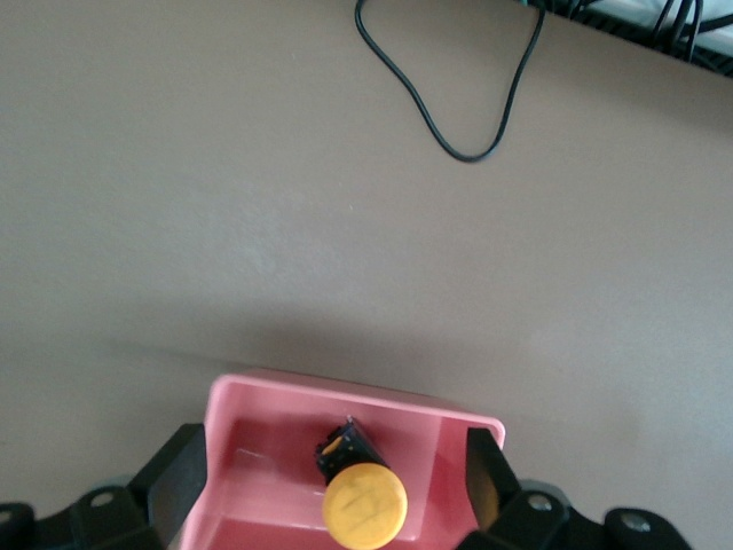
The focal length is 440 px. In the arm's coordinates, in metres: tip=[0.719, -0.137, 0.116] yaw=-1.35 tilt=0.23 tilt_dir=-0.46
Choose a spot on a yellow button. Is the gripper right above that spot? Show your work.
Yellow button: at (364, 499)
Going straight down, the gripper lands at: (323, 385)
Error right in the image ≈ 0.014 m
Error up in the image ≈ -0.038 m
Image right, in the arm's axes = (cos(yaw), sin(yaw)) = (cos(-1.35), sin(-1.35)) = (0.219, -0.976)
Image up, in the arm's axes = (-sin(yaw), cos(yaw)) = (0.976, 0.219)
Move = error right · image right + error up · image up = 0.014 · (0.219, -0.976) + (-0.038) · (0.976, 0.219) = (-0.034, -0.022) m
Target = tip + move = (0.719, -0.137) + (-0.034, -0.022) = (0.685, -0.159) m
Length of the move = √((-0.034)² + (-0.022)²) = 0.040 m
Lined up (within 0.02 m)? 0.040 ≥ 0.02, so no
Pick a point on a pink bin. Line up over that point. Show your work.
Pink bin: at (268, 417)
Going straight down, the gripper lands at: (323, 385)
Error right in the image ≈ -0.033 m
Error up in the image ≈ -0.018 m
Image right, in the arm's axes = (cos(yaw), sin(yaw)) = (cos(-1.35), sin(-1.35)) = (0.219, -0.976)
Image up, in the arm's axes = (-sin(yaw), cos(yaw)) = (0.976, 0.219)
Move = error right · image right + error up · image up = -0.033 · (0.219, -0.976) + (-0.018) · (0.976, 0.219) = (-0.025, 0.028) m
Target = tip + move = (0.719, -0.137) + (-0.025, 0.028) = (0.694, -0.109) m
Length of the move = √((-0.025)² + 0.028²) = 0.038 m
Lined up already (within 0.02 m)? 0.038 ≥ 0.02, so no
